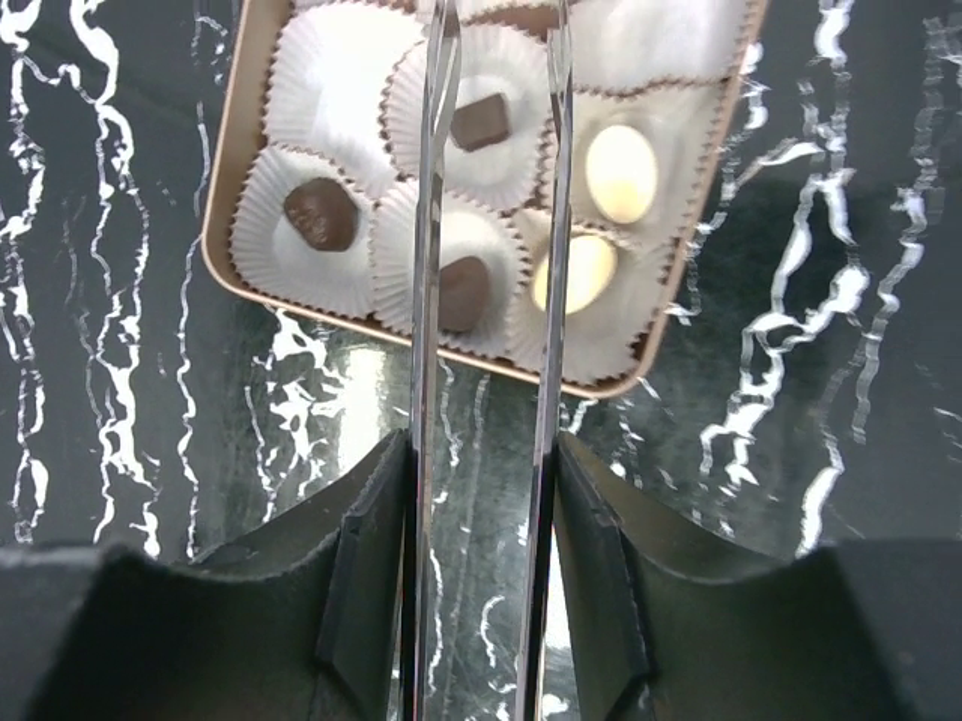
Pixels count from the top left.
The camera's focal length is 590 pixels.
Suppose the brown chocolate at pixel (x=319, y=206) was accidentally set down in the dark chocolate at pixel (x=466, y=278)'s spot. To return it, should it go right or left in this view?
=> left
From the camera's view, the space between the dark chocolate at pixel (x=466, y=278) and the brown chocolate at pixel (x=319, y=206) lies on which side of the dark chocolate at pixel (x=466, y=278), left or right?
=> left
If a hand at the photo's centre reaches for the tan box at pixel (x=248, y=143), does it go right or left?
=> left
